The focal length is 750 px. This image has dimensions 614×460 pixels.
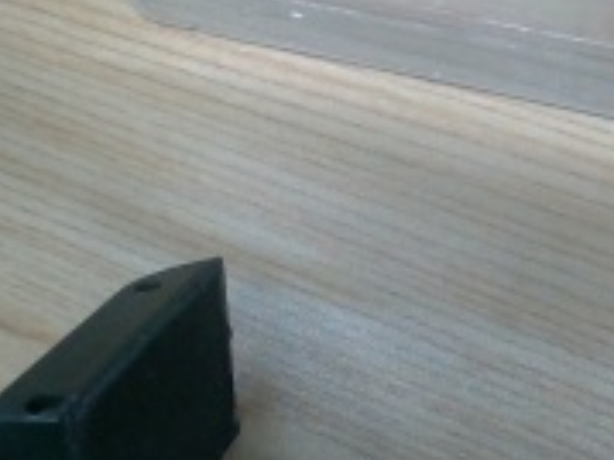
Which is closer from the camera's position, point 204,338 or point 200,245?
point 204,338

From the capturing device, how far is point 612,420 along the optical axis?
9.5cm

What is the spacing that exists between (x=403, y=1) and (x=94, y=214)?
6.7cm

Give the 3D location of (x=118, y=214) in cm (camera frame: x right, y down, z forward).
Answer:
(-2.9, -0.2, 12.6)

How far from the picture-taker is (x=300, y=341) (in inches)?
4.30

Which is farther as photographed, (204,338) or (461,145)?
(461,145)

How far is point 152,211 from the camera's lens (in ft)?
0.411

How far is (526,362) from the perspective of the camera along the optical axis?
0.101 m

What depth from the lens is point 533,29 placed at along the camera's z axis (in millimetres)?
133

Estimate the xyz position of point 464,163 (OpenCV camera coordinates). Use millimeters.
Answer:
(26, -11, 120)

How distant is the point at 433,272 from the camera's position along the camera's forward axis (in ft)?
0.365

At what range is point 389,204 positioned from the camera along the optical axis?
0.119m

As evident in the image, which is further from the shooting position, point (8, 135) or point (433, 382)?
point (8, 135)

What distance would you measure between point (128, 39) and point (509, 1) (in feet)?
0.230

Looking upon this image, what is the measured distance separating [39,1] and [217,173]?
5.6 cm

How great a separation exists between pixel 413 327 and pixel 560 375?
22 millimetres

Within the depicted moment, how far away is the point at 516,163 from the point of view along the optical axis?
119 millimetres

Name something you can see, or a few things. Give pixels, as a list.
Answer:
- clear plastic container (526, 1)
